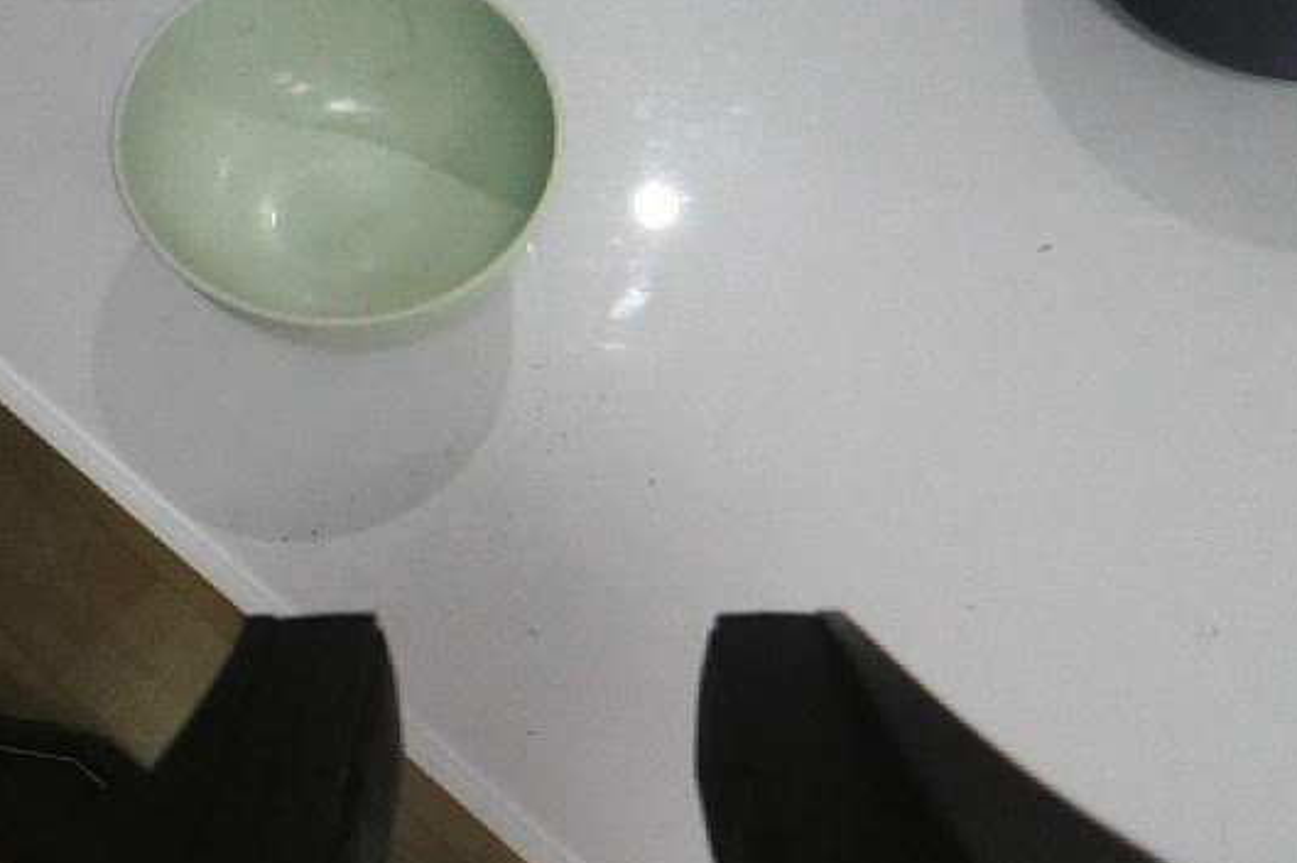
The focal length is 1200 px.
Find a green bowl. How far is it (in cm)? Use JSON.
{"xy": [334, 126], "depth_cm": 41.7}
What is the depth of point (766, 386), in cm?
40.0
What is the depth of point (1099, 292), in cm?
42.2
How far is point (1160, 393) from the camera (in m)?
0.408
